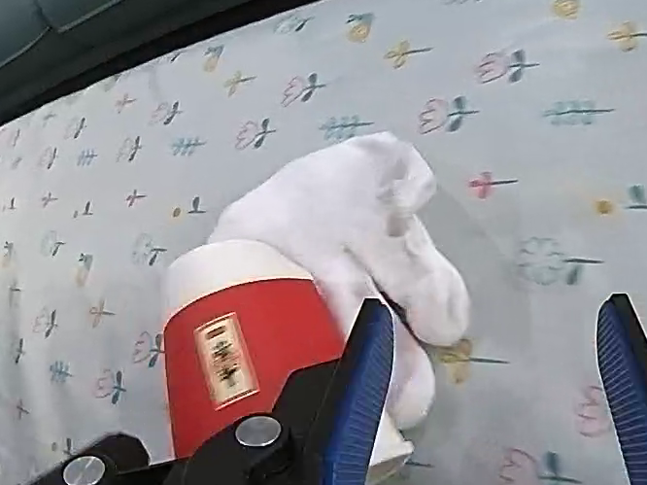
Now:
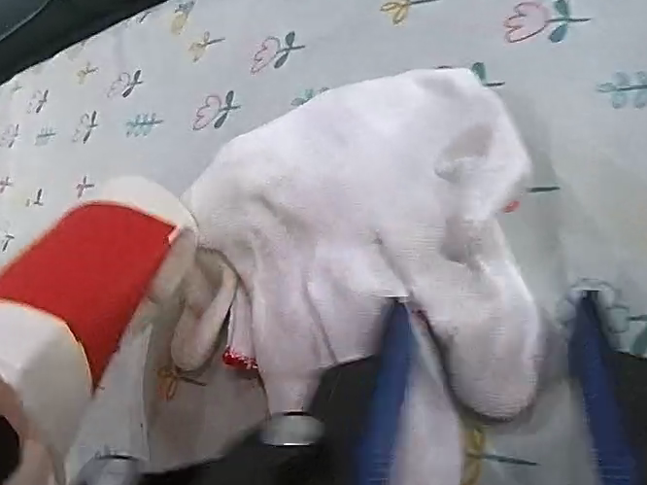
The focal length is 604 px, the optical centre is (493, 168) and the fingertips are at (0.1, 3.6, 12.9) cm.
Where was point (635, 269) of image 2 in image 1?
[569, 229]
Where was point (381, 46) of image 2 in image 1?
[385, 85]
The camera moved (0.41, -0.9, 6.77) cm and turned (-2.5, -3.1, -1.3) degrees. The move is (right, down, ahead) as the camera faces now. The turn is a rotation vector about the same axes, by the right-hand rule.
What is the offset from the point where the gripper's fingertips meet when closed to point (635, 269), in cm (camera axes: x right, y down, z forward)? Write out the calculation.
Same point in image 1: (569, 229)
Lens distortion: small
Without the rotation = (569, 229) rotated by (2.5, 3.1, 1.3) degrees = (601, 205)
Parallax in y = 205 - 269 = -64 px
Pixels from centre = 205 - 168 = 37 px
Depth = (focal length × move down - pixels from centre × move ahead) / parallax = (604 × (-0.9) - 37 × 6.77) / (-64) = (-543.6 - 250.49) / (-64) = -794.09 / (-64) = 12.4 cm
Right of the camera = (x - centre x) × depth / focal length = (635 - 493) × 12.4 / 604 = 2.9 cm
Down from the camera = (y - centre y) × depth / focal length = (269 - 168) × 12.4 / 604 = 2.1 cm
From the fingertips = (right, down, depth) - fingertips = (2.9, 2.1, 12.4) - (0.1, 3.6, 12.9) = (2.8, -1.5, -0.5) cm
Between the fingers? maybe
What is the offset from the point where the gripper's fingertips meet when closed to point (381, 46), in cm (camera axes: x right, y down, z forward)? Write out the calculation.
Same point in image 1: (385, 85)
Lens distortion: small
Without the rotation = (385, 85) rotated by (2.5, 3.1, 1.3) degrees = (420, 57)
Parallax in x = 420 - 381 = 39 px
Pixels from centre = 420 - 493 = -73 px
Depth = (focal length × move right - pixels from centre × move ahead) / parallax = (604 × 0.41 - (-73) × 6.77) / 39 = (247.64 - (-494.21)) / 39 = 741.85 / 39 = 19.0 cm
Right of the camera = (x - centre x) × depth / focal length = (381 - 493) × 19.0 / 604 = -3.5 cm
Down from the camera = (y - centre y) × depth / focal length = (46 - 168) × 19.0 / 604 = -3.8 cm
From the fingertips = (right, down, depth) - fingertips = (-3.5, -3.8, 19.0) - (0.1, 3.6, 12.9) = (-3.6, -7.4, 6.1) cm
Between the fingers? no
